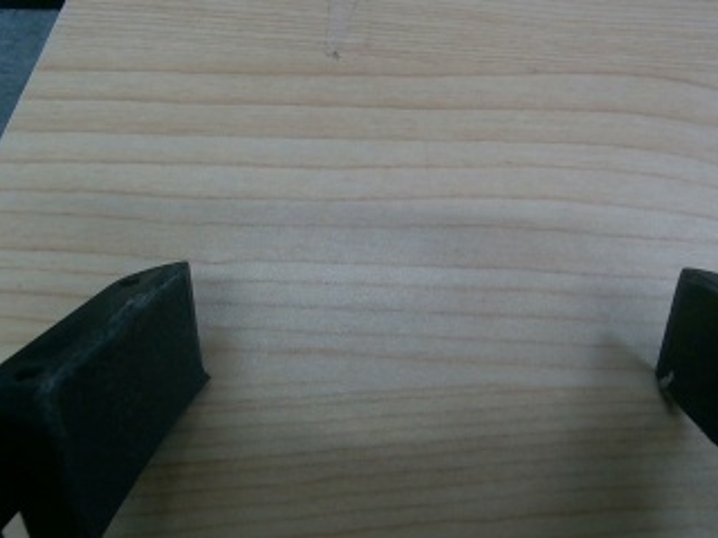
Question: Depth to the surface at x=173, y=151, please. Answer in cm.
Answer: 12.4 cm

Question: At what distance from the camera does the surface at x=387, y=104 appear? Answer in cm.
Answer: 12.9 cm

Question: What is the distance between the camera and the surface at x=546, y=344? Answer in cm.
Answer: 10.1 cm

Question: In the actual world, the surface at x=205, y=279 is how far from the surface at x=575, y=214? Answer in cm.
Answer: 8.7 cm

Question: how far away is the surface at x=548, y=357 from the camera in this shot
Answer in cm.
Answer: 9.9 cm

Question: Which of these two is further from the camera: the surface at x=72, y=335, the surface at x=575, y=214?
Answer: The surface at x=575, y=214

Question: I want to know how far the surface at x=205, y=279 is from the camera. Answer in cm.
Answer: 11.0 cm

